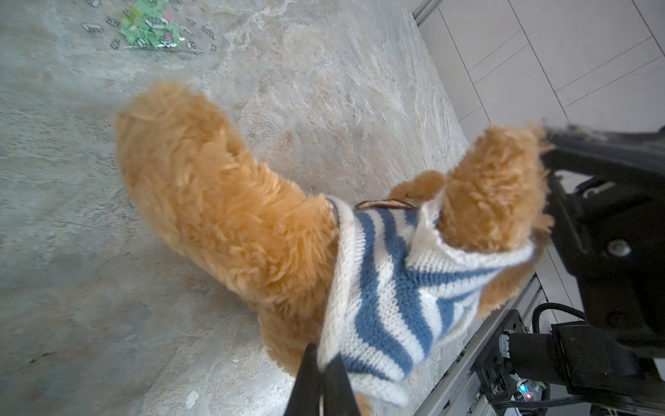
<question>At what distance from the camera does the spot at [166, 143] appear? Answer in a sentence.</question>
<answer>The camera depth at the spot at [166, 143] is 87 millimetres.</answer>
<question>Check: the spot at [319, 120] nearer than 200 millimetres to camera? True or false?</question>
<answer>false</answer>
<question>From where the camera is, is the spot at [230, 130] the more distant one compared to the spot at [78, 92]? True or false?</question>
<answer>false</answer>
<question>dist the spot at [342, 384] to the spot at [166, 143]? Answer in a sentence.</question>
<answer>As the crow flies, the spot at [342, 384] to the spot at [166, 143] is 99 millimetres.</answer>
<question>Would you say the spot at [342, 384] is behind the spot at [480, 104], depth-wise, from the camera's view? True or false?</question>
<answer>false</answer>
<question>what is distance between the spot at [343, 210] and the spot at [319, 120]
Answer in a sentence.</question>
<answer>The straight-line distance between the spot at [343, 210] and the spot at [319, 120] is 233 millimetres.</answer>
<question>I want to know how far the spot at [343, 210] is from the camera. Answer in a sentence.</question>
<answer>The spot at [343, 210] has a depth from the camera of 111 millimetres.</answer>
